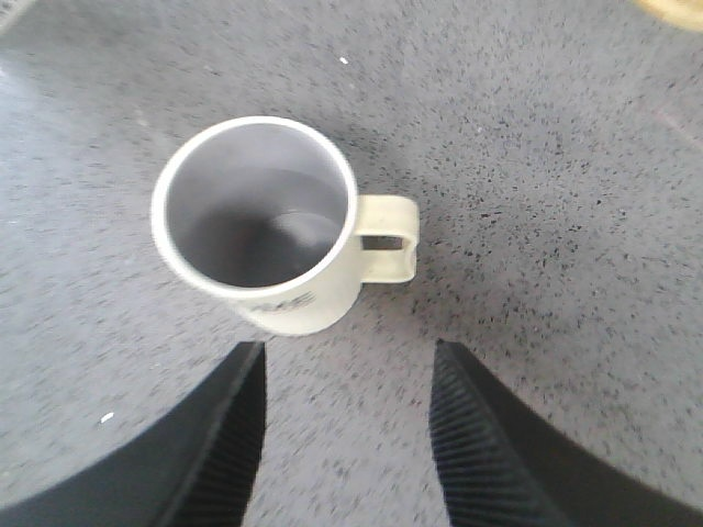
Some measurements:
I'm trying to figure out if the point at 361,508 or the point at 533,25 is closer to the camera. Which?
From the camera's viewpoint, the closer of the point at 361,508 and the point at 533,25 is the point at 361,508.
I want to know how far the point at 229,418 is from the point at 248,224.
The 3D distance between the point at 229,418 and the point at 248,224 comes to 22.3 centimetres.
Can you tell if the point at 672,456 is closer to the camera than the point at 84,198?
Yep.
